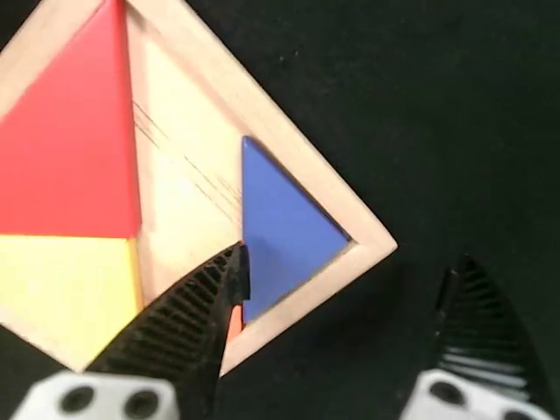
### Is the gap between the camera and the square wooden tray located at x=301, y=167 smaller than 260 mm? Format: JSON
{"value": true}

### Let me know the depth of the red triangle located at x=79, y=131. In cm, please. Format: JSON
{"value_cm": 11.7}

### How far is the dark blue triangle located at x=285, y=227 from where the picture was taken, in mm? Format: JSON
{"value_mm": 133}

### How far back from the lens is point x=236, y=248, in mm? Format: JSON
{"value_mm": 127}

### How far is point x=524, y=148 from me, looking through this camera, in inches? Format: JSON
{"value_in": 5.2}

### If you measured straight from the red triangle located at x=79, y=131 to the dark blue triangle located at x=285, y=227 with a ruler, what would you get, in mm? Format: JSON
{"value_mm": 69}

